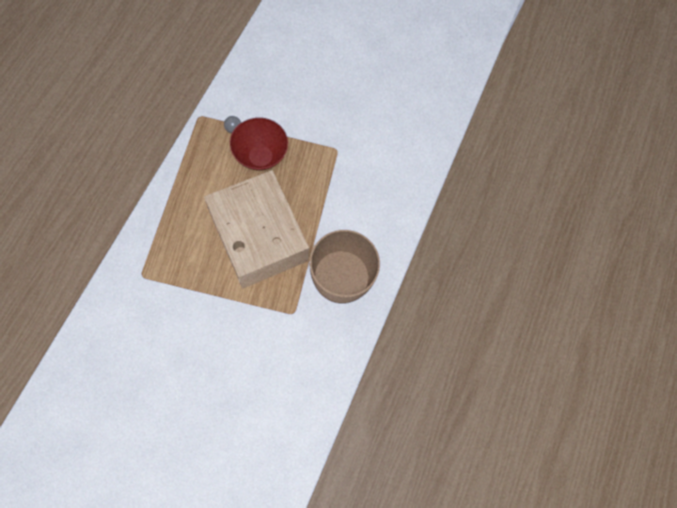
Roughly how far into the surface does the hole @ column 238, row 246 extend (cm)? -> 3.7 cm
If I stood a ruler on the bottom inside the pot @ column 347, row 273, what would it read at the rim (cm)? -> 8.7 cm
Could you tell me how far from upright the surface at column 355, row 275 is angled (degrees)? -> 90 deg
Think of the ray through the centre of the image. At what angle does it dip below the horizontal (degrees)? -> 71 deg
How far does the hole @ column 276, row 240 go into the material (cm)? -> 0.9 cm
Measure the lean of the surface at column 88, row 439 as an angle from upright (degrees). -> 90 deg
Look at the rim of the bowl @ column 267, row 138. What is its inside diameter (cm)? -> 11.1 cm
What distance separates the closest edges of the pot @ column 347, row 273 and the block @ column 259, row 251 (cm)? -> 0.8 cm
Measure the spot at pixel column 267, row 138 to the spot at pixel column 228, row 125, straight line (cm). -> 8.1 cm
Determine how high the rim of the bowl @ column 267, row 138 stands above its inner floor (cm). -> 5.3 cm
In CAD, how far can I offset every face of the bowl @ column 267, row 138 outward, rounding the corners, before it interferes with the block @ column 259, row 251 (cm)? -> 1.8 cm
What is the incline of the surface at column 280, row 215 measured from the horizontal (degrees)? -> 0 deg
